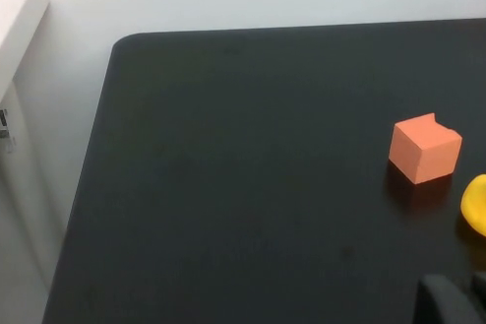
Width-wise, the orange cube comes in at 2 inches.
